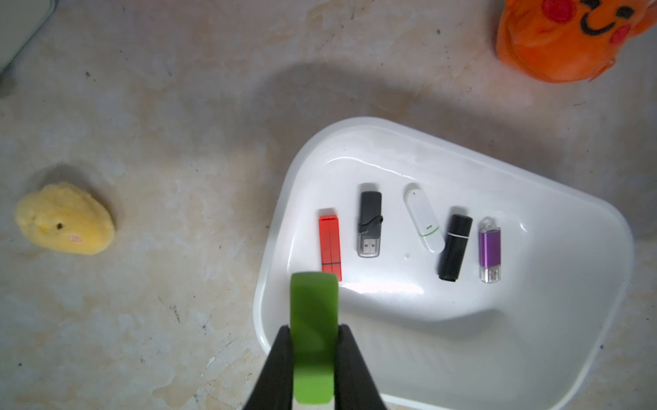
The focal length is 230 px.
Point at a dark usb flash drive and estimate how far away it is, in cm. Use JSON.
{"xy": [370, 219], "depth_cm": 19.8}
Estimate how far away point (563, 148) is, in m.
0.209
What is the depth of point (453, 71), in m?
0.194
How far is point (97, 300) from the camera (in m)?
0.204
